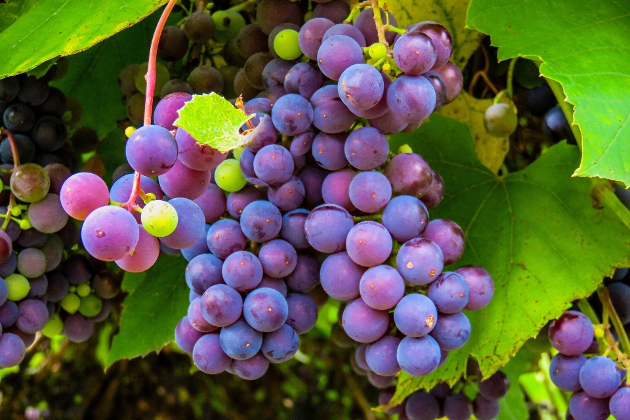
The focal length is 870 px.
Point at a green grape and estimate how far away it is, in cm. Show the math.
Position in the image: (30, 182)
Endpoints: (13, 170), (46, 193)
Size in pixels = sqrt((46 - 13)**2 + (193 - 170)**2) = 40 px
Actual size ~ 1.3 cm
Depth = focal length * actual size / size in pixels = 870 * 1.3 / 40 = 28.3 cm
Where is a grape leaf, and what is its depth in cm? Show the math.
Position in the image: (151, 309)
Endpoints: (109, 365), (180, 258)
Size in pixels = sqrt((180 - 109)**2 + (365 - 258)**2) = 128 px
Actual size ~ 4.7 cm
Depth = focal length * actual size / size in pixels = 870 * 4.7 / 128 = 31.9 cm
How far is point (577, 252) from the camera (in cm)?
29.2
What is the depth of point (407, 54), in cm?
23.4
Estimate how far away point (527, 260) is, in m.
0.296
